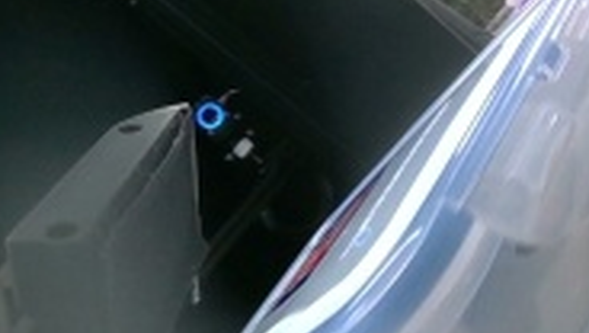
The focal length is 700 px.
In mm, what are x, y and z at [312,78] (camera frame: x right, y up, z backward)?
(41, 189, -1480)

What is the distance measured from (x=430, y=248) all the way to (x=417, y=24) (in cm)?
125.4

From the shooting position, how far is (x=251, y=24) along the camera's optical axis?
4.914 feet

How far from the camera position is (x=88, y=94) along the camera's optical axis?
150.5 centimetres

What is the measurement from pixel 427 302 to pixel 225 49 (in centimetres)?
145.5

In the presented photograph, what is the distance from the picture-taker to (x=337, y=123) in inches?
58.77

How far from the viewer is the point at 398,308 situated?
0.089 m

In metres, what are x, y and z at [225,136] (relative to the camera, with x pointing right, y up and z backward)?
(-0.149, 0.070, -1.573)

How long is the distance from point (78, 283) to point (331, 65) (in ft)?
4.554

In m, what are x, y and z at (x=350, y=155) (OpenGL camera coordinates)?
(0.125, 0.026, -1.507)

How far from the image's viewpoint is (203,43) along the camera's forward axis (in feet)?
5.015

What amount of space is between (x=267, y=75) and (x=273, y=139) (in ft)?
0.480

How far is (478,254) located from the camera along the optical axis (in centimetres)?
9.0

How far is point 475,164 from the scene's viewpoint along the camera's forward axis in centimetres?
9.5

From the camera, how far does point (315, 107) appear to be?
1.507 metres

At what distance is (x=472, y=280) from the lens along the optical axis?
90mm

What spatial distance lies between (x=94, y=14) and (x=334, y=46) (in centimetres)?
55.0
